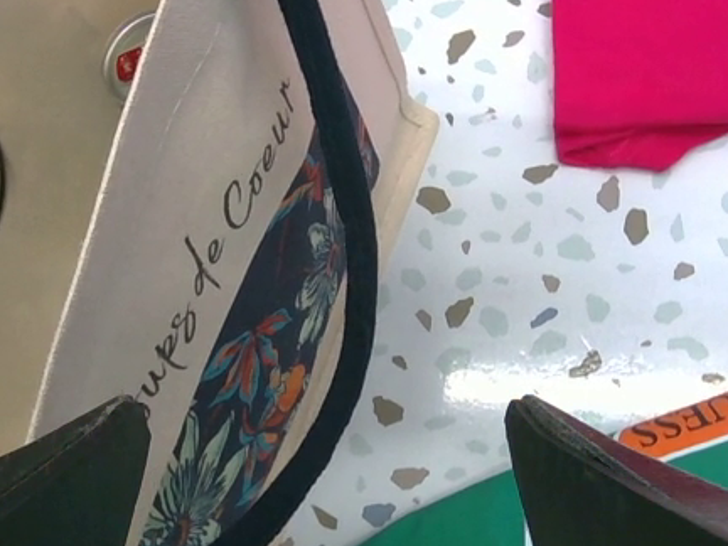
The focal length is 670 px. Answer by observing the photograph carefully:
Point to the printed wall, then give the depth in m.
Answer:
(199, 270), 0.213 m

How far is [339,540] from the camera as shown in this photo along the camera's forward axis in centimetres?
35.7

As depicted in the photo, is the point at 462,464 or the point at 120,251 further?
the point at 462,464

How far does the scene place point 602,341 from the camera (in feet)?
1.171

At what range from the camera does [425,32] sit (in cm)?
43.8

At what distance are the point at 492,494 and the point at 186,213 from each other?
0.223 meters

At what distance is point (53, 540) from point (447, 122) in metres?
0.360

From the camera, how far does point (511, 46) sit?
420 mm

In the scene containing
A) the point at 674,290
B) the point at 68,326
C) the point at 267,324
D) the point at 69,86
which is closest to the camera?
the point at 68,326

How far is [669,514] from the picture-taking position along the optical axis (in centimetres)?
8.0

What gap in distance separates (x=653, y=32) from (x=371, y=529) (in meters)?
0.315

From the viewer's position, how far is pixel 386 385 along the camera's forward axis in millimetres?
378

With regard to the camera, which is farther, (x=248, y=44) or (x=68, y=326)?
(x=248, y=44)

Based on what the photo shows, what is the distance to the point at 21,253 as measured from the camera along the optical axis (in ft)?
1.060

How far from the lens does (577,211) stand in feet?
1.249

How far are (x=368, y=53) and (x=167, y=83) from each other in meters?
0.164

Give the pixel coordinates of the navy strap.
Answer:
(351, 339)

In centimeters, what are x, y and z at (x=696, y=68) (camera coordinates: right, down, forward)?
(17.8, -10.9, 37.2)

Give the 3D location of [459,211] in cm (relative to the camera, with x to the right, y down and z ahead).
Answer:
(5.5, -3.5, 39.7)
